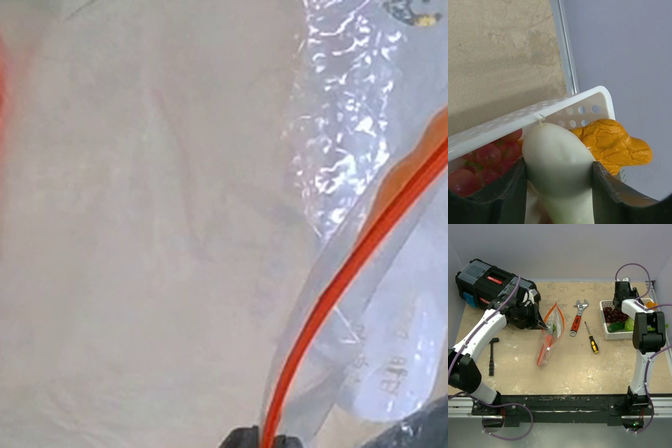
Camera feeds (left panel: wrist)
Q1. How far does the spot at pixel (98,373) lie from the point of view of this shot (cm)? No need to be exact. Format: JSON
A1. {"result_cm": 36}

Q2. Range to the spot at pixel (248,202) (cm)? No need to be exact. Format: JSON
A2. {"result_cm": 38}

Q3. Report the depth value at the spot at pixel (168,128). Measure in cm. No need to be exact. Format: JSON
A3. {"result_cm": 34}

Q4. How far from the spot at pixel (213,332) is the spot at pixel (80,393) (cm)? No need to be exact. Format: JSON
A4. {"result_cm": 7}

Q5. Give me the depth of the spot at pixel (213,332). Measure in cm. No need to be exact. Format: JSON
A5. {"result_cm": 39}

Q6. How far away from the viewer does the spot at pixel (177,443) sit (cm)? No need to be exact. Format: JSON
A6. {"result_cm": 40}

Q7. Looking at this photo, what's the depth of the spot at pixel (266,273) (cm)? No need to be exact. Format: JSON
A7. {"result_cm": 40}

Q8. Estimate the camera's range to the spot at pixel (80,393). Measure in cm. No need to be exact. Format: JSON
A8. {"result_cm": 35}

